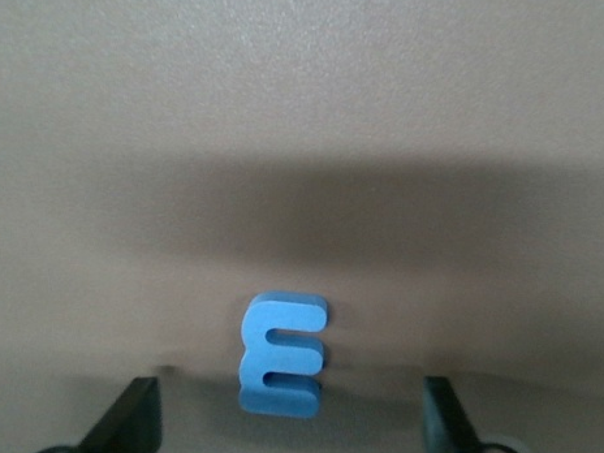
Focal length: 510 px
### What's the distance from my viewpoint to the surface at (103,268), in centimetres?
Approx. 15.3cm.

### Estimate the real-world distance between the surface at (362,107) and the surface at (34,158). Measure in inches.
Approx. 3.7in.

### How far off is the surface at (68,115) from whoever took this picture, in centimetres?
Approx. 14.2cm.

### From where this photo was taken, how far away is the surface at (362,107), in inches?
Approx. 5.3in.

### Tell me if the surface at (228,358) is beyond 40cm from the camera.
No.

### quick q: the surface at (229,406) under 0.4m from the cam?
Yes.

